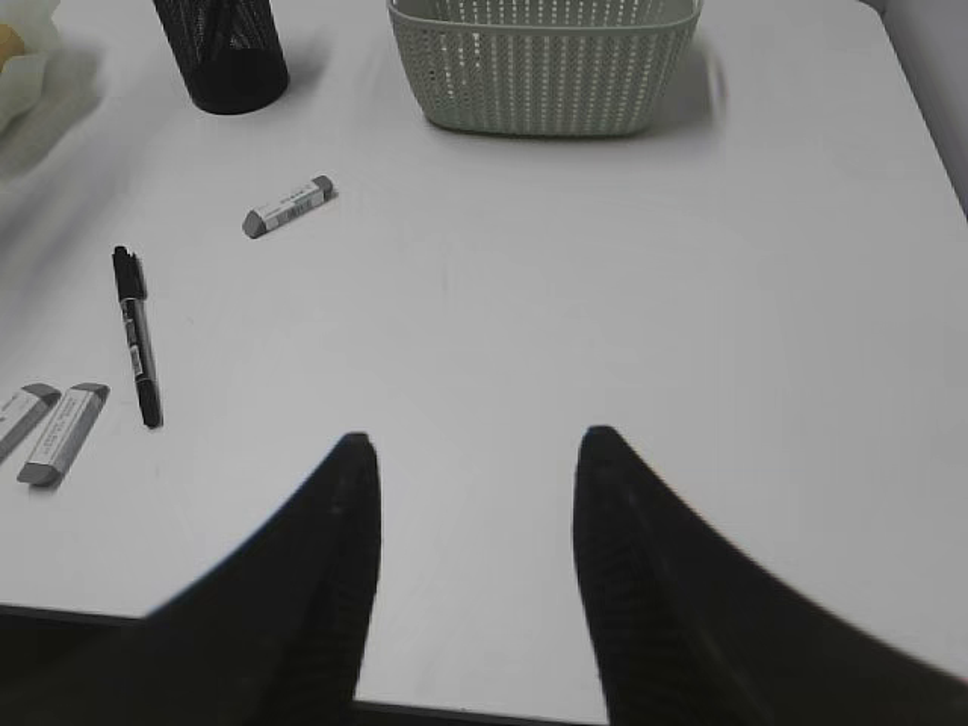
Input: In the image, should the basket at column 495, row 67 move up or down to reach the grey-and-white eraser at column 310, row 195?
Output: Down.
Input: With respect to the basket at column 495, row 67, is the grey-and-white eraser on the right or the left as seen in the photo?
Output: Left.
